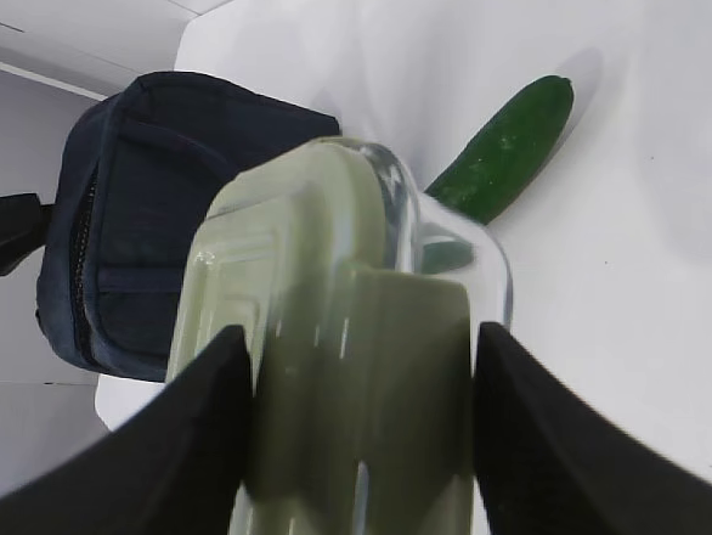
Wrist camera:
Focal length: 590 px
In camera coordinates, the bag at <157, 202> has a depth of 0.408 metres.
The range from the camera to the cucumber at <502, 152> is 0.337 metres.
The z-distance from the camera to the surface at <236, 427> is 0.105 metres.
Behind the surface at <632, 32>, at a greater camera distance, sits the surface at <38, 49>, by 0.874 metres.
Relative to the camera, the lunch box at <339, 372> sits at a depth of 0.105 metres.
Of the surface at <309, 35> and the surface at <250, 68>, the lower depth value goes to the surface at <309, 35>.
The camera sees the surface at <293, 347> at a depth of 0.113 metres.
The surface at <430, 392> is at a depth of 0.109 metres.
